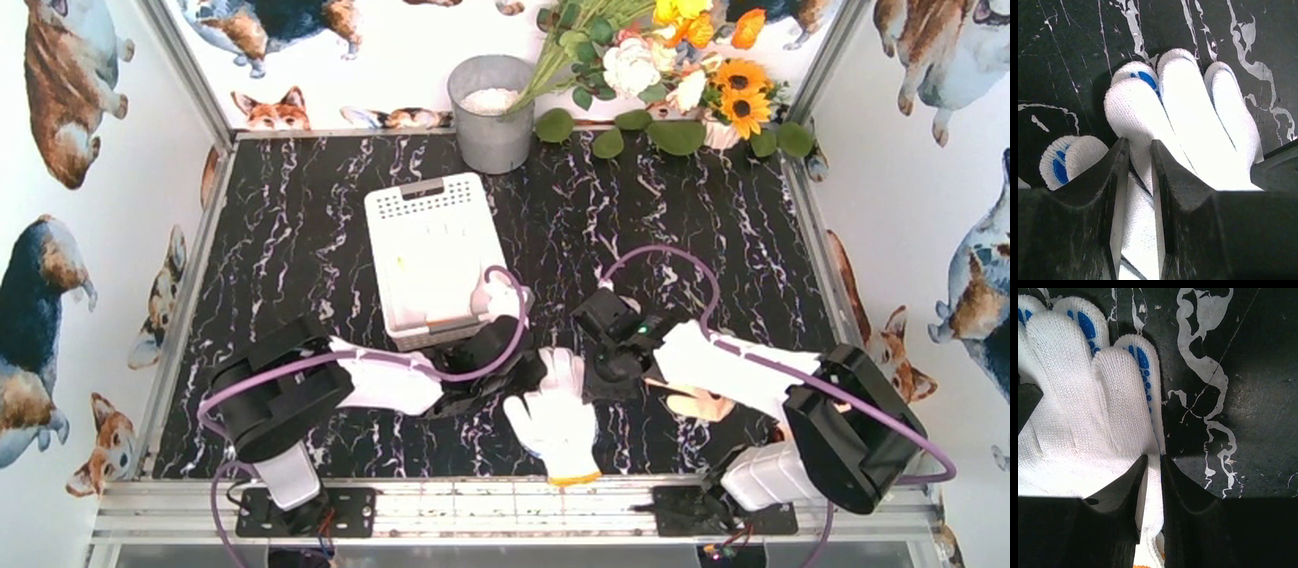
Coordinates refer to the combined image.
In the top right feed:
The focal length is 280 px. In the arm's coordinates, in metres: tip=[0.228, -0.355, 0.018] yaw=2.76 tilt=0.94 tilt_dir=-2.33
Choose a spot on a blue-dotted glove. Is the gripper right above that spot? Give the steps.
Blue-dotted glove: at (1193, 115)
Spot straight below the gripper: (1139, 145)
Error right in the picture ≈ 0.027 m
Error up in the picture ≈ 0.016 m
Picture right, in the arm's axes = (cos(yaw), sin(yaw)) = (cos(2.76), sin(2.76)) = (-0.928, 0.372)
Picture up, in the arm's axes = (-sin(yaw), cos(yaw)) = (-0.372, -0.928)
Move = error right · picture right + error up · picture up = 0.027 · (-0.928, 0.372) + 0.016 · (-0.372, -0.928) = (-0.031, -0.005) m
Goal = tip + move = (0.228, -0.355) + (-0.031, -0.005) = (0.197, -0.360) m
Length of the move = √((-0.031)² + (-0.005)²) = 0.031 m
Lined up (within 0.02 m)? 0.031 ≥ 0.02, so no
